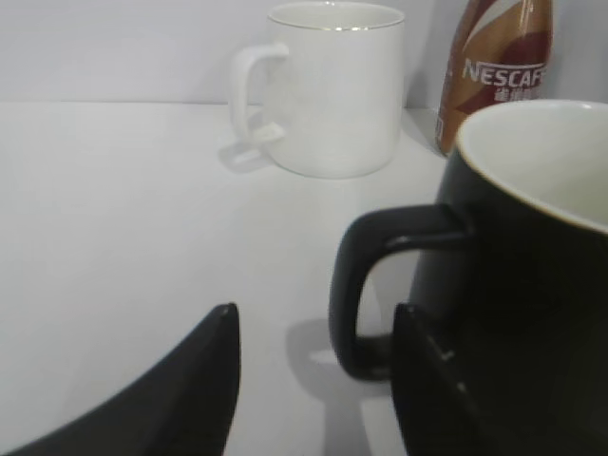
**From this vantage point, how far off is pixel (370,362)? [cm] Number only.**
13.2

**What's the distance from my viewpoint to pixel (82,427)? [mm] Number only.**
68

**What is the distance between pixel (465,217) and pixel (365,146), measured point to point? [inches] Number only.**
6.7

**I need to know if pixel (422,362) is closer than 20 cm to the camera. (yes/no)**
Yes.

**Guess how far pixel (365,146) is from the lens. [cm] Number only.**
27.9

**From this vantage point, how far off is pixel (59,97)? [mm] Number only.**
388

